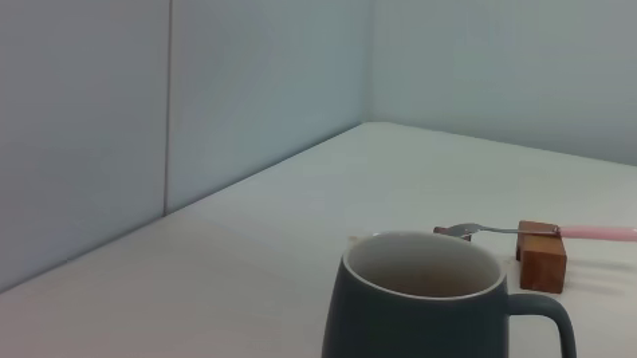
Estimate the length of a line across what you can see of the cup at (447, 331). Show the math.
True span ≈ 12.0 cm
Edge pixels: (326, 331), (571, 331)
Apparent span = 571 - 326 = 245 px
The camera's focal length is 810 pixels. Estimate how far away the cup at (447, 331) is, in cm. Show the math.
Depth = focal length × true span / apparent span = 810 × 12.0 / 245 = 39.7 cm
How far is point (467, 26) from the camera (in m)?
0.973
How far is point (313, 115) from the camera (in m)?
0.895
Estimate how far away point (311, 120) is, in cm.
89.3
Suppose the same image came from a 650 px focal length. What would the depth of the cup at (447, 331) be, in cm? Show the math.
Depth = focal length × true span / apparent span = 650 × 12.0 / 245 = 31.8 cm
